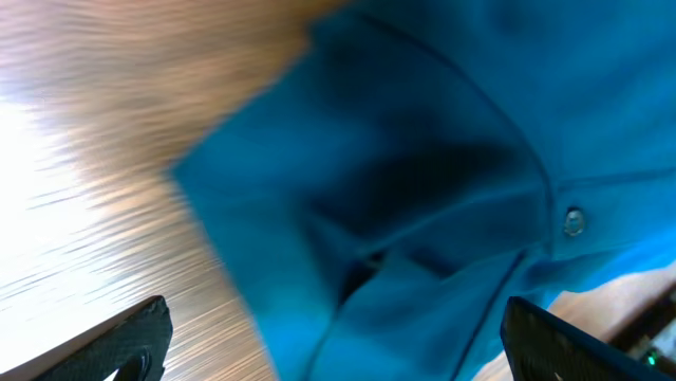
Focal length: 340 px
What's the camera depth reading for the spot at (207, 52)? Around 116mm
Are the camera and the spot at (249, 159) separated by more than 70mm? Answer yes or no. Yes
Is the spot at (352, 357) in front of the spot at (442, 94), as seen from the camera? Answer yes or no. No
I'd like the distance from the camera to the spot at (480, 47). Around 149mm
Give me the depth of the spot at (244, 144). Around 132mm
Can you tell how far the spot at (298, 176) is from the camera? Around 145mm
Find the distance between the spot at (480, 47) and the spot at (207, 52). Around 112mm
